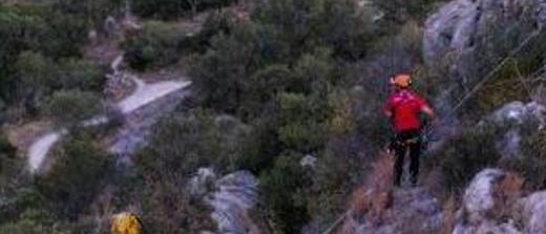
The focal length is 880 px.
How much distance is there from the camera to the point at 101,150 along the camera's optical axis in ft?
81.9

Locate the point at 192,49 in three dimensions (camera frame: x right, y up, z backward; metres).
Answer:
(-3.76, 3.20, -43.01)

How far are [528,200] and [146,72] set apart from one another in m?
32.4

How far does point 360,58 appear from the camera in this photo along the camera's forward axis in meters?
35.9

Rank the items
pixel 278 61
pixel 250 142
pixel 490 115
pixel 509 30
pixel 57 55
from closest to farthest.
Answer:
1. pixel 490 115
2. pixel 509 30
3. pixel 250 142
4. pixel 278 61
5. pixel 57 55

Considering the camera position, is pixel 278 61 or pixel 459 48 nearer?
pixel 459 48

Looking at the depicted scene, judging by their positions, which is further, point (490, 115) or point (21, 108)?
point (21, 108)

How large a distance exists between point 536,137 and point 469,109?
12.3 feet

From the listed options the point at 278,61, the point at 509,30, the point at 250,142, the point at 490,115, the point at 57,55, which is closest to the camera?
the point at 490,115

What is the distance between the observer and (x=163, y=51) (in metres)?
43.0

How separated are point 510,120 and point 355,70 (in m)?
12.7

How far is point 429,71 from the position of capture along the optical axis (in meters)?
18.3

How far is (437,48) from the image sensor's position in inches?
865

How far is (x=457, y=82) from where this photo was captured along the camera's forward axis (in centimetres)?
1777

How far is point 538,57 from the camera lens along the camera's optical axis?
16.7 meters

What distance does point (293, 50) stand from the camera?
1418 inches

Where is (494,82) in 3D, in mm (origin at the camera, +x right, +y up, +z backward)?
(4229, 672, -16528)

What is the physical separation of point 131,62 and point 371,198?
3011 centimetres

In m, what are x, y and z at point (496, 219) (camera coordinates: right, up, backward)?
(3.19, -1.47, -12.28)

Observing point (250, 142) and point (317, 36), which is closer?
point (250, 142)

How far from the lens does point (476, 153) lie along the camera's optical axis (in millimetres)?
13808

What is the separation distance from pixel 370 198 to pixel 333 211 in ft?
4.00

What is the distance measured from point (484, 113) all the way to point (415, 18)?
22471mm
